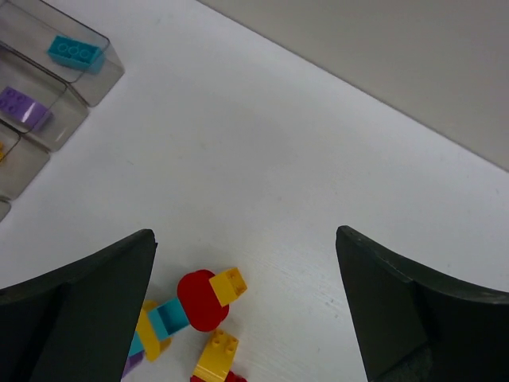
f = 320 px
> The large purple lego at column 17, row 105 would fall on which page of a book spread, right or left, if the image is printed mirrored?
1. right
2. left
1
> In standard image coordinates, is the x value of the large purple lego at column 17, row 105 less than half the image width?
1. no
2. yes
2
